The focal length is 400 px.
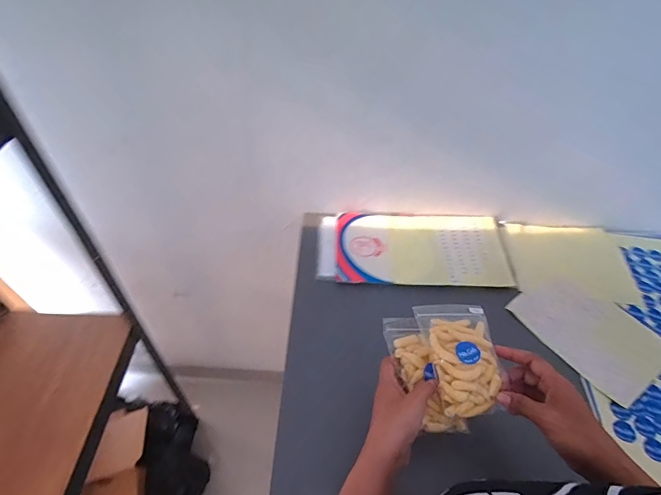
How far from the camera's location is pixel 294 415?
572 millimetres

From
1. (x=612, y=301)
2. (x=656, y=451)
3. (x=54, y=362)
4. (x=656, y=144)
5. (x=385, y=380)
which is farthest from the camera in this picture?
(x=54, y=362)

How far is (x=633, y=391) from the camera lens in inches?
22.97

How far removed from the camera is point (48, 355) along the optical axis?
0.792 metres

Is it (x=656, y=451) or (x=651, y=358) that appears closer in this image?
(x=656, y=451)

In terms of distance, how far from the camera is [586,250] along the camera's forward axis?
76.6 cm

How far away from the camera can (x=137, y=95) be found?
652 mm

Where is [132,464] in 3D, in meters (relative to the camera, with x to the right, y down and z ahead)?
(-0.532, 0.585, 1.089)

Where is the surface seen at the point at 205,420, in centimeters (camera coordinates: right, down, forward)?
(-40.5, 56.2, 131.5)

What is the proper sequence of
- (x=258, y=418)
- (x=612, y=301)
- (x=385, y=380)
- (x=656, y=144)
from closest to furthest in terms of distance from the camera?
1. (x=385, y=380)
2. (x=656, y=144)
3. (x=612, y=301)
4. (x=258, y=418)

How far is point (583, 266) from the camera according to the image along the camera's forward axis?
73.8cm

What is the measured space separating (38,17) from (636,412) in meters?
0.977

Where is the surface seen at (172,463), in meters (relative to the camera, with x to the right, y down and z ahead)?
(-0.450, 0.616, 1.152)

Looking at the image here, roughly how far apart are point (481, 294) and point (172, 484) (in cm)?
101.3

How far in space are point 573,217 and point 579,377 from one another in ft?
1.090

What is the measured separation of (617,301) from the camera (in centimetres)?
68.9

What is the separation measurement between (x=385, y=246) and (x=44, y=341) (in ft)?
2.305

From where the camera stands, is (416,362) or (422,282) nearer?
(416,362)

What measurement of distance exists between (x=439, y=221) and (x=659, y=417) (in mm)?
437

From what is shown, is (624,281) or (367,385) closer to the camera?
(367,385)

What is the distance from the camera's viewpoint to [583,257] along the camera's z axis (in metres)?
0.755

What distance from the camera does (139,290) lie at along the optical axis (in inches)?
39.73

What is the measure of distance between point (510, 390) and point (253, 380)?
3.698ft
